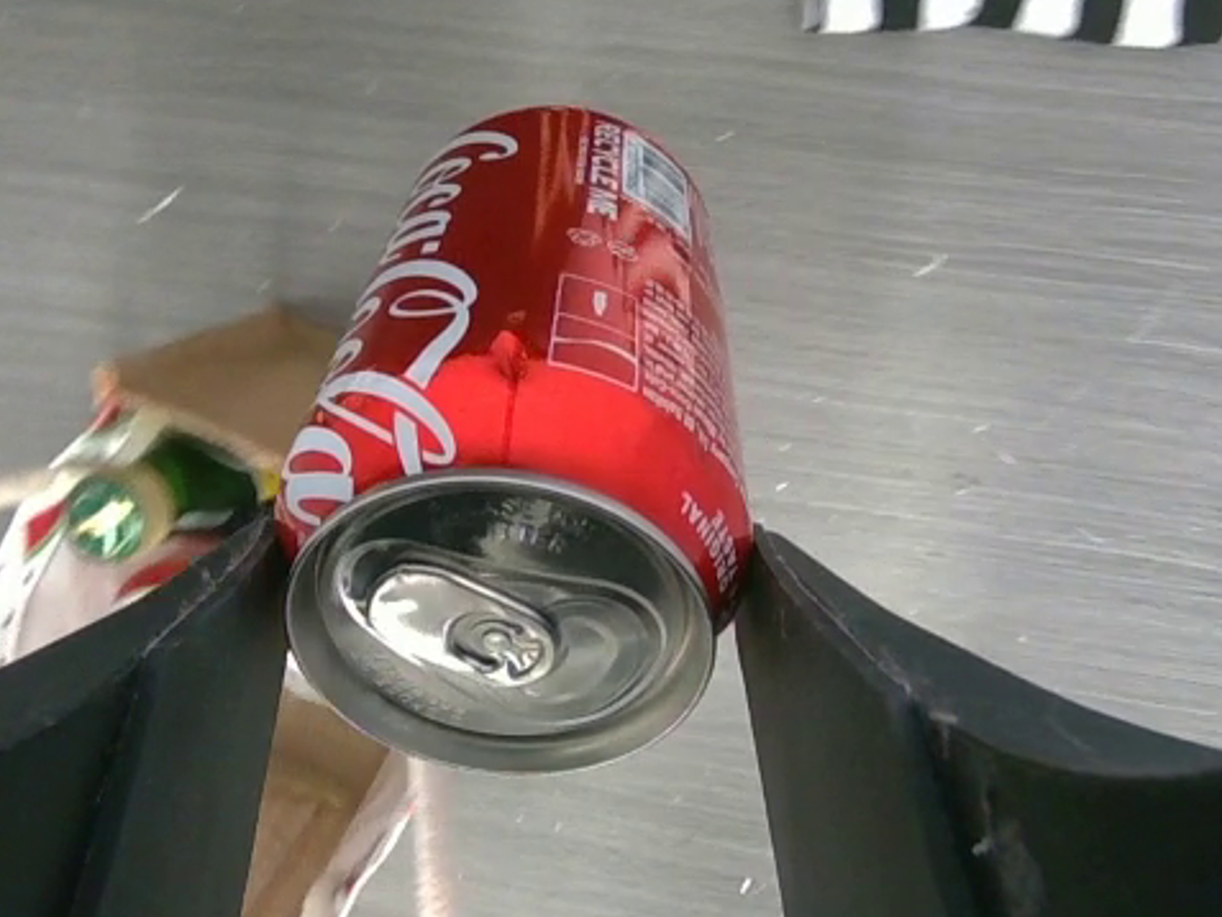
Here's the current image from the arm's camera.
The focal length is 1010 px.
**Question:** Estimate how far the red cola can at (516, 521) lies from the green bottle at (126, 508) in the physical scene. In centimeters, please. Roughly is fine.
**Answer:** About 20 centimeters.

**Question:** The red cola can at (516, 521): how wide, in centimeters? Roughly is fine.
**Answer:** Something like 6 centimeters.

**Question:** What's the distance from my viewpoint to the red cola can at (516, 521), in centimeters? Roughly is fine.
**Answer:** Close to 12 centimeters.

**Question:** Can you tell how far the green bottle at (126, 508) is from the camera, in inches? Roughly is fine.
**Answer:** About 11 inches from the camera.

